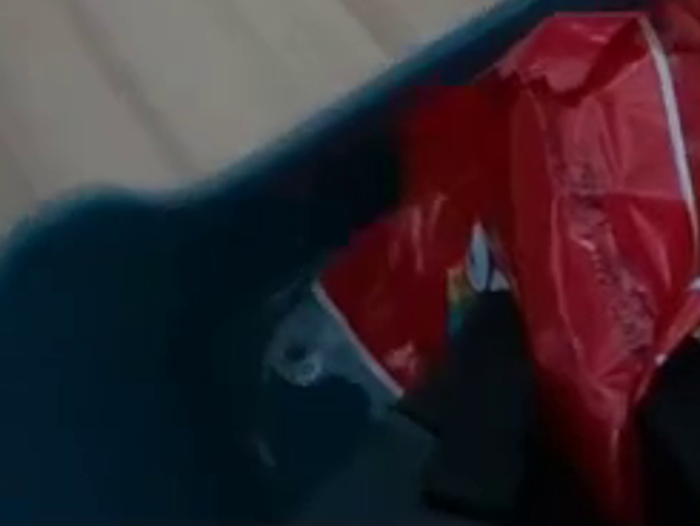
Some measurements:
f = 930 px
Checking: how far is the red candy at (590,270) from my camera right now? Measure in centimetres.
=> 8.9
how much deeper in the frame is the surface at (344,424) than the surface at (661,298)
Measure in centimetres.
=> 5.8
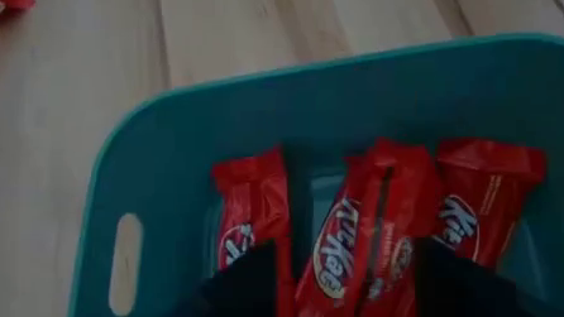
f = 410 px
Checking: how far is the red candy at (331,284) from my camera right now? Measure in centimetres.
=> 13.8
